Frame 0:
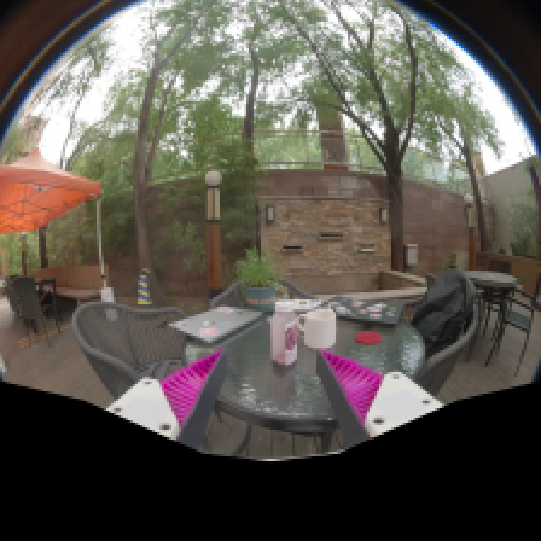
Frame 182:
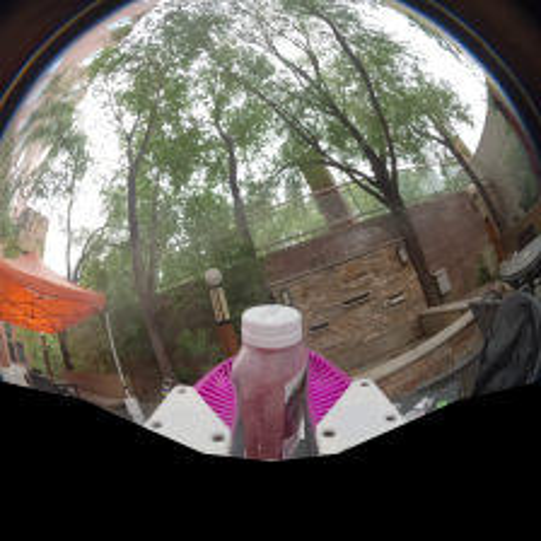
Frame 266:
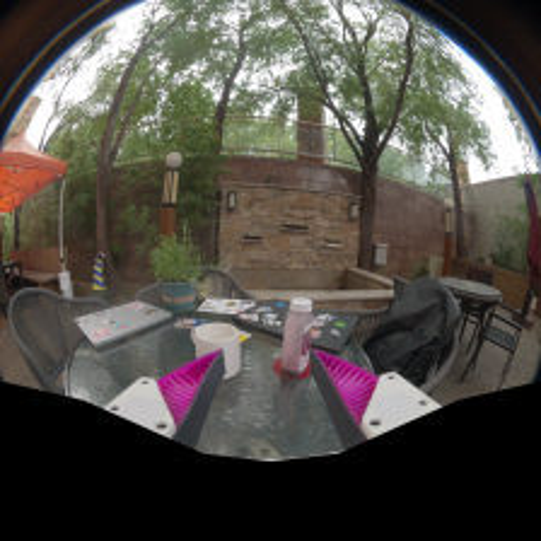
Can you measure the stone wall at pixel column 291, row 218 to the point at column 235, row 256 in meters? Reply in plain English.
Best guess: 1.16m.
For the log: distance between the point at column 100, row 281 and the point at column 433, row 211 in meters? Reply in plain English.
It comes to 6.90m.
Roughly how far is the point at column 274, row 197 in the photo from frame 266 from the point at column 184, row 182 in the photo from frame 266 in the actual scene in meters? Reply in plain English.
About 1.50m apart.
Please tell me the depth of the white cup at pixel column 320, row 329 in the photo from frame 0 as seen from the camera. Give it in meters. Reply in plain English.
The depth is 0.57m.
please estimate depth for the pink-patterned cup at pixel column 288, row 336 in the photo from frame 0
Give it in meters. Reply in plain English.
It's 0.48m away.
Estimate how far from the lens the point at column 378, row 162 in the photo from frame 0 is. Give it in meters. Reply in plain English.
The camera is 3.47m from the point at column 378, row 162 in the photo from frame 0.
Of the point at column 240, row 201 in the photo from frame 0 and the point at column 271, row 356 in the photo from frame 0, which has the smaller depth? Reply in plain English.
The point at column 271, row 356 in the photo from frame 0 is nearer.
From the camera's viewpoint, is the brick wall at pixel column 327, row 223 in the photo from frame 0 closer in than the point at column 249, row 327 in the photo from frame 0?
no
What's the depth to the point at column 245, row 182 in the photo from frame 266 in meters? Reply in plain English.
Depth: 3.33m.
